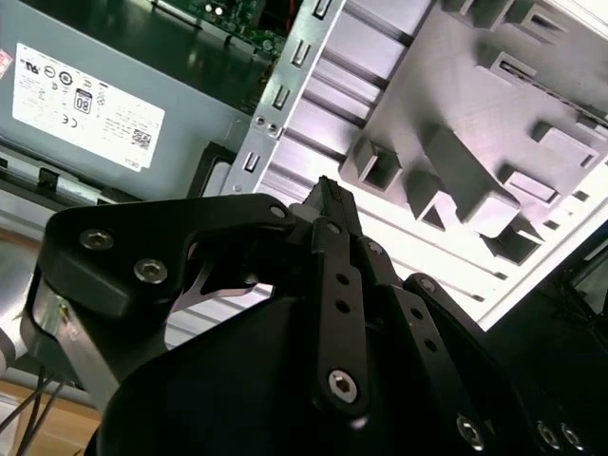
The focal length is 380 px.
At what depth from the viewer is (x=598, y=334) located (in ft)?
3.690

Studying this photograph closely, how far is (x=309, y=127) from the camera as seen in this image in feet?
1.179

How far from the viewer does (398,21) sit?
30.8 cm

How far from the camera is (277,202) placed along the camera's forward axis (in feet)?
0.404

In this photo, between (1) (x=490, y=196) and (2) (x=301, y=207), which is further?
(1) (x=490, y=196)

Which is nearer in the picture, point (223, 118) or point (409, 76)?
point (223, 118)

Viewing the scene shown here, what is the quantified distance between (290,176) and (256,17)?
217mm

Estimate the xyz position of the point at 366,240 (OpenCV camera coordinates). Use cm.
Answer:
(2.2, 0.6, 13.0)

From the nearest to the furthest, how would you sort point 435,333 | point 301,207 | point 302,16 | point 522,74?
point 435,333
point 301,207
point 302,16
point 522,74

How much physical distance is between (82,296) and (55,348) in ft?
0.066

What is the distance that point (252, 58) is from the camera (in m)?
0.322

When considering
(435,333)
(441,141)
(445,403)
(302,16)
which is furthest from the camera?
(441,141)

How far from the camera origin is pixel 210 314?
19.18 inches

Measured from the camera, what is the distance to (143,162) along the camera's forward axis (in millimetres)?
217

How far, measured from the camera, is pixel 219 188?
210 millimetres

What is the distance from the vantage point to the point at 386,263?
0.123 meters

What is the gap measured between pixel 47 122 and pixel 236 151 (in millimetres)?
107

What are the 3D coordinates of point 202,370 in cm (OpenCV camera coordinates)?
(-1.7, 2.5, 6.5)

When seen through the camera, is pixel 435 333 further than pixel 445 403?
Yes

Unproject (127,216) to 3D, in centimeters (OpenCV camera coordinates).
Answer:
(-4.1, -0.2, 8.7)

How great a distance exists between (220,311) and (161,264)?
42.3cm

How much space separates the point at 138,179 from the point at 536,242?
0.359 meters
